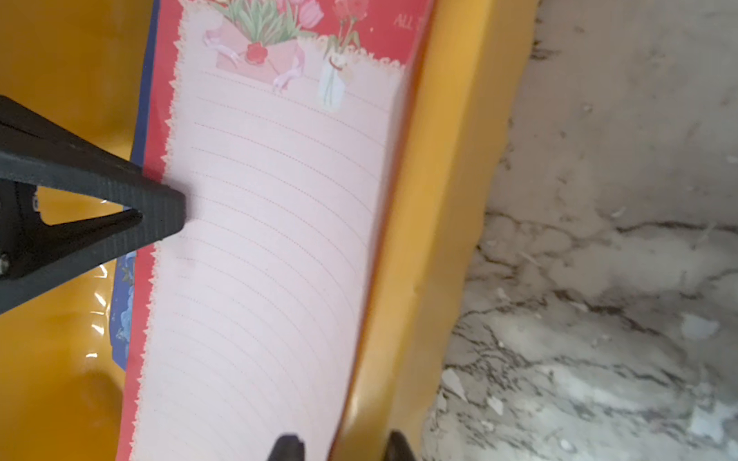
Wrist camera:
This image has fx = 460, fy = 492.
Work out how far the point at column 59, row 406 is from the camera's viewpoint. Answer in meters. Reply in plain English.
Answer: Measured from the camera, the point at column 59, row 406 is 0.266 m away.
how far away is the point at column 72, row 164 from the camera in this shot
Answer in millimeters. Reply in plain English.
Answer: The depth of the point at column 72, row 164 is 133 mm.
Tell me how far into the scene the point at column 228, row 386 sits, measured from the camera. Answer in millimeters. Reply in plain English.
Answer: The z-distance from the camera to the point at column 228, row 386 is 177 mm.
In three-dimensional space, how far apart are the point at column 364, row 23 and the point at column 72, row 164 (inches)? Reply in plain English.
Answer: Straight-line distance, the point at column 364, row 23 to the point at column 72, row 164: 3.8 in.
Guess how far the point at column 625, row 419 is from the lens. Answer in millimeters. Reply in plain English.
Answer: The estimated depth of the point at column 625, row 419 from the camera is 127 mm.
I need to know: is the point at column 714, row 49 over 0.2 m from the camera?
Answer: no
